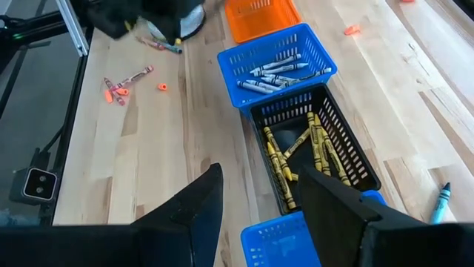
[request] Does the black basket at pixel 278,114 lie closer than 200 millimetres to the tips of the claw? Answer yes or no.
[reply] no
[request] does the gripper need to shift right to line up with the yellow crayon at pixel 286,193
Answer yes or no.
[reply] yes
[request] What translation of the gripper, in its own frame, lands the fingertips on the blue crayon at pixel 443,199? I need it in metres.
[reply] right 0.229 metres, down 0.117 metres and forward 0.142 metres
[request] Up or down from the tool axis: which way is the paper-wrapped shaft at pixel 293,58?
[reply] up
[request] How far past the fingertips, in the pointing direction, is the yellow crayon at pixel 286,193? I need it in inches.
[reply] 6.6 inches
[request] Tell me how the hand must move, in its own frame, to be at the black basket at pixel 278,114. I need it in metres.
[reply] right 0.044 metres, down 0.043 metres and forward 0.247 metres
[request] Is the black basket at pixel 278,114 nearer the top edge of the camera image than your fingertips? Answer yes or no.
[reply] yes
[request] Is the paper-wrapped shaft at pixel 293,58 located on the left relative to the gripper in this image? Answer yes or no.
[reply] no
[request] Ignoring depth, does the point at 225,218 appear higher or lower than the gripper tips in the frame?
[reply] lower
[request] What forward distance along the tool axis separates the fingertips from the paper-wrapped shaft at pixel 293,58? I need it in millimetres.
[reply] 338 millimetres
